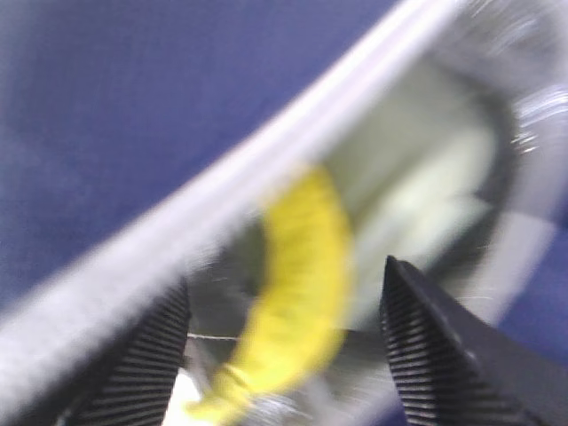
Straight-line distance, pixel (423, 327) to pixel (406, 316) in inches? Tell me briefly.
I get 0.4 inches.
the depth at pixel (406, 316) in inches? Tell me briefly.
I'd estimate 3.9 inches.
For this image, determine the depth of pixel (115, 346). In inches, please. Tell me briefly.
Roughly 3.1 inches from the viewpoint.
